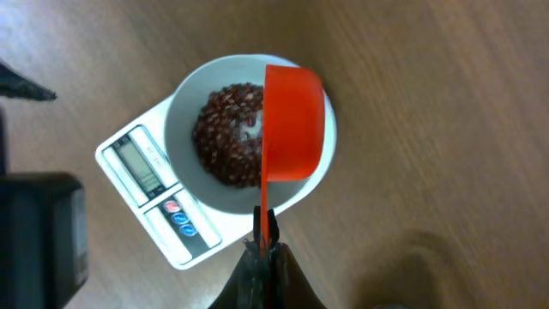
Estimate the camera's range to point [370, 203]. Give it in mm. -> About 305 millimetres.
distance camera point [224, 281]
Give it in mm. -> About 307 millimetres.
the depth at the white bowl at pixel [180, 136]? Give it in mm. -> About 228 millimetres.
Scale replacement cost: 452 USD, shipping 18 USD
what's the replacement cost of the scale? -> The scale's replacement cost is 452 USD.
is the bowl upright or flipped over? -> upright
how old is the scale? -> Can't tell the scale's age from a photo.
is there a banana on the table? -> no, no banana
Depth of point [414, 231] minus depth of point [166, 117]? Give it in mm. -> About 104 millimetres.
